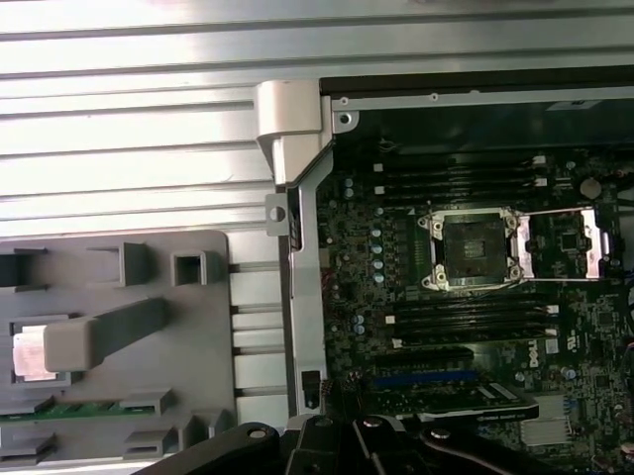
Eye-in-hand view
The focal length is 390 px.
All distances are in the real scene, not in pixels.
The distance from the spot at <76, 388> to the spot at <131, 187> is 20 centimeters.
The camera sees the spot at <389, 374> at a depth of 36 centimeters.
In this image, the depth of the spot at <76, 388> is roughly 37 centimeters.
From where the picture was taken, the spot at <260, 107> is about 22 centimeters away.
